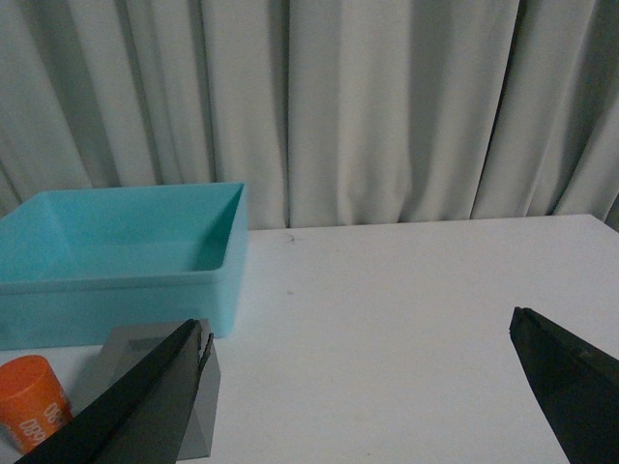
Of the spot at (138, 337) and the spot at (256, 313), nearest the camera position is the spot at (138, 337).
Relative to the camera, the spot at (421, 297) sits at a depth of 51.7 centimeters.
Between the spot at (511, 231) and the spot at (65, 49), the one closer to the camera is the spot at (65, 49).
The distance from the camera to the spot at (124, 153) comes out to 57.8 centimeters.
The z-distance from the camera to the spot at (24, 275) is 53.7 centimeters.
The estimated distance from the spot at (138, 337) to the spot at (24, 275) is 30.8 centimeters.
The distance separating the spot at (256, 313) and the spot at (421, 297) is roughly 22.0 centimeters.
